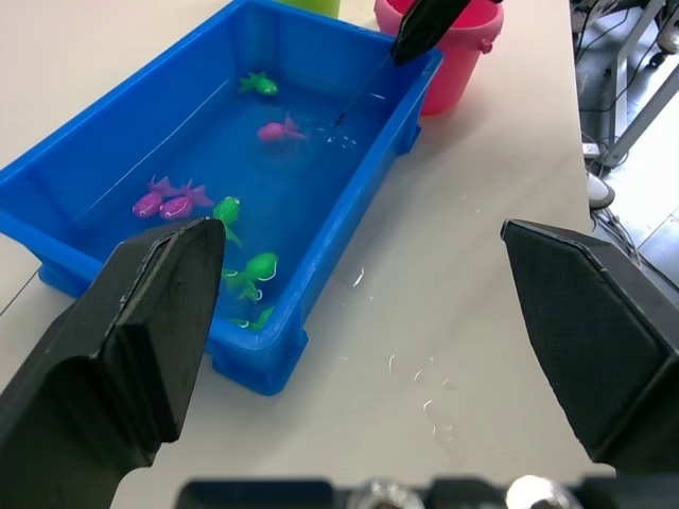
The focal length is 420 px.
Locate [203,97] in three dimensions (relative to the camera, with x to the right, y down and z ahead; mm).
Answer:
(-119, -137, 363)

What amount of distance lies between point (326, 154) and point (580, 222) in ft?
0.728

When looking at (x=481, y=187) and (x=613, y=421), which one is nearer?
(x=613, y=421)

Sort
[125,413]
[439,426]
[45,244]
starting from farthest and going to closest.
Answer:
[439,426] > [45,244] > [125,413]

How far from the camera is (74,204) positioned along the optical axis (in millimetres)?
279

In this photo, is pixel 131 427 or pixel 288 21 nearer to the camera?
pixel 131 427

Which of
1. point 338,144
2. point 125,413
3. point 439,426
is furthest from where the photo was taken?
point 338,144

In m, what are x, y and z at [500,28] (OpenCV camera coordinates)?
(0.140, -0.197, 0.361)

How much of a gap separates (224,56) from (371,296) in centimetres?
25.5

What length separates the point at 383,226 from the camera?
32.9 cm

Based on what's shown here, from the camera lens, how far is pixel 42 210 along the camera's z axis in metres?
0.262

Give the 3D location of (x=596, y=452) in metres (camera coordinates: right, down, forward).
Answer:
(0.043, 0.033, 0.068)

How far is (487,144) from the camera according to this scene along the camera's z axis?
15.81 inches

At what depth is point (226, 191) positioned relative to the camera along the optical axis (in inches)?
12.42

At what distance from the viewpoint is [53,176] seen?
258 mm

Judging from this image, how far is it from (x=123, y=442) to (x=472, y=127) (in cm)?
41.8

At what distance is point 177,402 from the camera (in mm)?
69

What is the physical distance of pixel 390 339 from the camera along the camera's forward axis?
273 mm

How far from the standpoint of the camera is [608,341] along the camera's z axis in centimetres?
6.5

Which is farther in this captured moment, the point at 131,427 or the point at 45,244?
the point at 45,244

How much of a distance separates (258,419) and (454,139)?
0.307 m

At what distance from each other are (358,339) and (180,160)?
199mm

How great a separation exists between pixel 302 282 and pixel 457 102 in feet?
1.043
